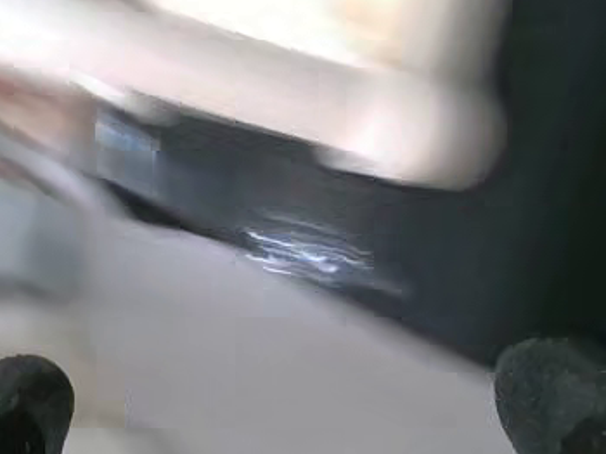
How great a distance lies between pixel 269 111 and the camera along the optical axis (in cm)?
31.3

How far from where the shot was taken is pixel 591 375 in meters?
0.085

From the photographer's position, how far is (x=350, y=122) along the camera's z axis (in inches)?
13.00

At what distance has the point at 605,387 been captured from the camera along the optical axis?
3.20 inches

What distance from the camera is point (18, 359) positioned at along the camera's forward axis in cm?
9.0

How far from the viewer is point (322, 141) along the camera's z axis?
1.097 feet

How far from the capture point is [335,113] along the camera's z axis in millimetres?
325
